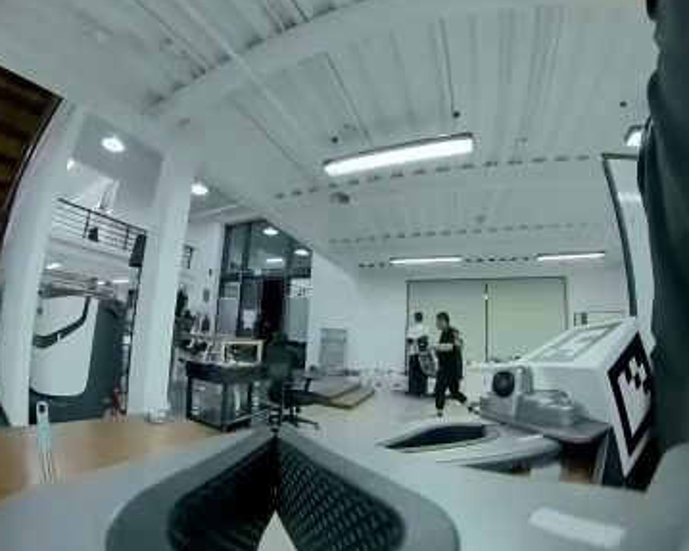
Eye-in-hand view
more remote of the spot at [31, 356] and the spot at [309, 419]: the spot at [309, 419]
distance from the spot at [357, 191] to the spot at [139, 95]: 231 centimeters
measured depth of the spot at [6, 281]: 129 centimeters
spatial distance the spot at [31, 356] to the spot at [6, 281]: 68 centimeters
